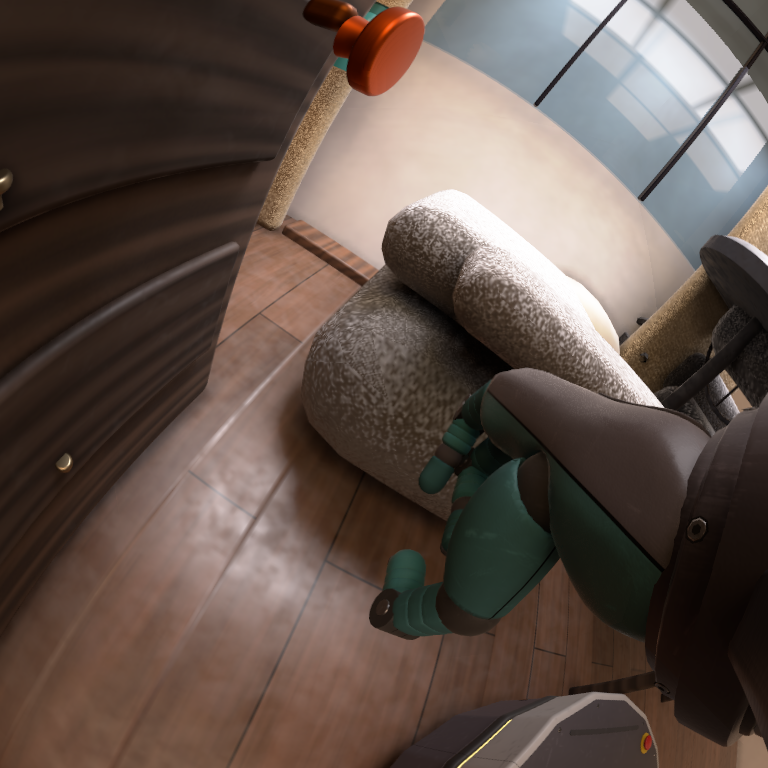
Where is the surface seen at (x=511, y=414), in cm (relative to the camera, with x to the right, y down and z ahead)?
(3.8, 0.9, 9.9)

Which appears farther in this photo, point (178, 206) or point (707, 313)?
point (707, 313)

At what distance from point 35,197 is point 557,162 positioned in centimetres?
126.9

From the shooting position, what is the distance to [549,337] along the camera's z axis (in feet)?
1.177

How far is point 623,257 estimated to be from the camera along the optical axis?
3.273 ft

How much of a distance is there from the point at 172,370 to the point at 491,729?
0.685 m

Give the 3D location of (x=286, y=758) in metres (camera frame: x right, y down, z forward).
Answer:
(-0.142, 0.546, 0.288)

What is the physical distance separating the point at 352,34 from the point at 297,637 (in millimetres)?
682

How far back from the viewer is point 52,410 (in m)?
0.202

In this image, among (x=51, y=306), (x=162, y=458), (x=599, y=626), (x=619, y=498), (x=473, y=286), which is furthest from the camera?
(x=599, y=626)

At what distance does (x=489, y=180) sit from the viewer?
1.012 meters

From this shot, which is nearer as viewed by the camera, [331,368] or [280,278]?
[331,368]

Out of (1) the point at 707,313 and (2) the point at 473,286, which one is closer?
(2) the point at 473,286

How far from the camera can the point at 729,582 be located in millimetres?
22

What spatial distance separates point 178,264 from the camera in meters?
0.306

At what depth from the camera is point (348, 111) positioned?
3.231 feet

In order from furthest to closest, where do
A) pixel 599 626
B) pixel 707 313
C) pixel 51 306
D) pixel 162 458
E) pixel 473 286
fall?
pixel 707 313 > pixel 599 626 > pixel 162 458 > pixel 473 286 > pixel 51 306

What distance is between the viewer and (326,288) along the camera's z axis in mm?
1080

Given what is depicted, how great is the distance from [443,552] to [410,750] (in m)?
0.546

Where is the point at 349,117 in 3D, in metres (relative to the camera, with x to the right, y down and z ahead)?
(-0.123, -0.947, 0.998)

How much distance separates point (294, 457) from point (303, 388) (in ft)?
0.452

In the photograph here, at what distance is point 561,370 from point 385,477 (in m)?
0.364

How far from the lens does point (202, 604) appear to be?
15.76 inches
